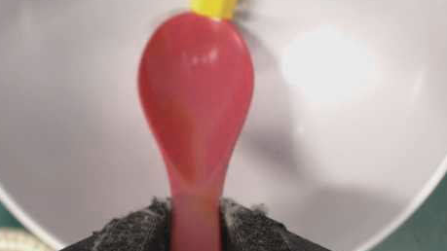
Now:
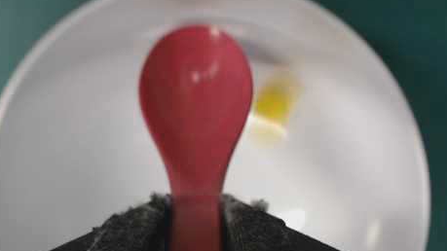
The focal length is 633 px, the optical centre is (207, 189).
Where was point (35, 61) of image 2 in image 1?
out of view
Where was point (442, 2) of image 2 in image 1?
out of view
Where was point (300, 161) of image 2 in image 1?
out of view
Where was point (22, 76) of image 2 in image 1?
out of view
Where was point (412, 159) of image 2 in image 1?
out of view
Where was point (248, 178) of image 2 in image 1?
out of view
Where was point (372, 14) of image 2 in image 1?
out of view
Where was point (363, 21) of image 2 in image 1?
out of view
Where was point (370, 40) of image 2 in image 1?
out of view
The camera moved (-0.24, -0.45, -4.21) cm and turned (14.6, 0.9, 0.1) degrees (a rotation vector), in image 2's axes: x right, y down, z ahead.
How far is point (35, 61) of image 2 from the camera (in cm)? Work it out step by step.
In image 1: out of view, so can't triangulate
Depth by eye ≈ 22.8 cm
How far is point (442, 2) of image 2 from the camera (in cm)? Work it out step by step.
In image 1: out of view, so can't triangulate
Depth by eye ≈ 27.1 cm
